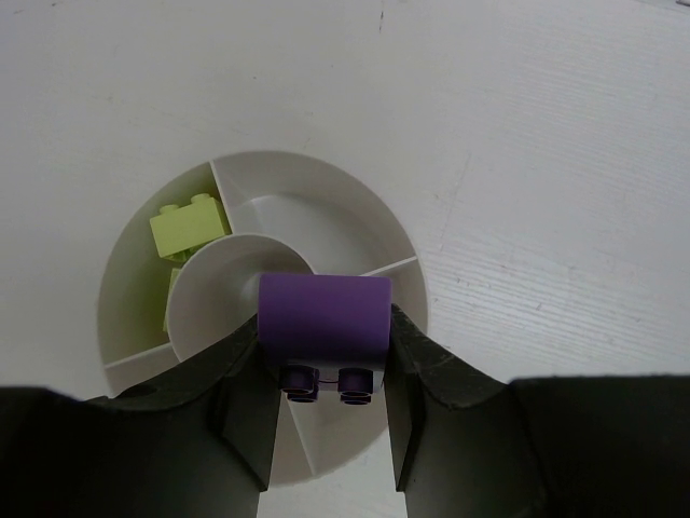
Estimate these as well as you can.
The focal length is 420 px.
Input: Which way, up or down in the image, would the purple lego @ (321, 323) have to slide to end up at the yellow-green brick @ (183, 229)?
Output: up
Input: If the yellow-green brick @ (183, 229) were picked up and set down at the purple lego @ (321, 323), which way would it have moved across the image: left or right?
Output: right
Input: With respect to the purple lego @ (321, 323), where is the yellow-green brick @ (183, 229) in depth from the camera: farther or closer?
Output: farther
